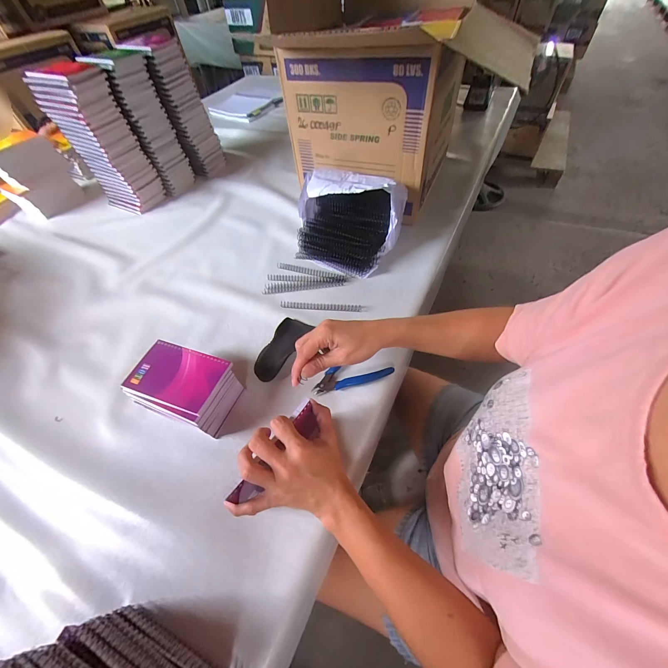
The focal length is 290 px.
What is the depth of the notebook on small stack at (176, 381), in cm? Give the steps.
Edge pixels: (121, 385), (230, 363)
Actual span ≈ 15.3 cm
Apparent span = √((230 - 121)² + (385 - 363)²) = 111 px
Depth = focal length · actual span / apparent span = 290 · 15.3 / 111 = 40.0 cm
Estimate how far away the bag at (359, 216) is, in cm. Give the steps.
Edge pixels: (298, 201), (406, 201)
Actual span ≈ 21.4 cm
Apparent span = 406 - 298 = 108 px
Depth = focal length · actual span / apparent span = 290 · 21.4 / 108 = 57.5 cm
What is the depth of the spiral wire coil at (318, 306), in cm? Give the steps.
Edge pixels: (280, 304), (366, 309)
Actual span ≈ 15.9 cm
Apparent span = √((366 - 280)² + (309 - 304)²) = 86 px
Depth = focal length · actual span / apparent span = 290 · 15.9 / 86 = 53.6 cm
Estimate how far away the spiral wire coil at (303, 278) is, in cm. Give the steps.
Edge pixels: (268, 278), (347, 278)
Actual span ≈ 15.9 cm
Apparent span = 347 - 268 = 79 px
Depth = focal length · actual span / apparent span = 290 · 15.9 / 79 = 58.4 cm
